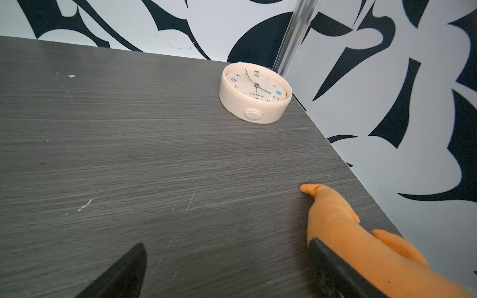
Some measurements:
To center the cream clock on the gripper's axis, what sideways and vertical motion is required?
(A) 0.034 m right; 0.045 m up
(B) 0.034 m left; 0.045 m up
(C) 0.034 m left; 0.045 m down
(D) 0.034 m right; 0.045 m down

A

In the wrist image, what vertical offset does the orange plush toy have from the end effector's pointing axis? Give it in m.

0.020 m down

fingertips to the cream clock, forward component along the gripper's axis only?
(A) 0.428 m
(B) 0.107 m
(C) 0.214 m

C

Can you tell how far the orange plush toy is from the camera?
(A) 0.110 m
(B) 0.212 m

A

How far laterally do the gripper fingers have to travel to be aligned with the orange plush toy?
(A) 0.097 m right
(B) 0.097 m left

A

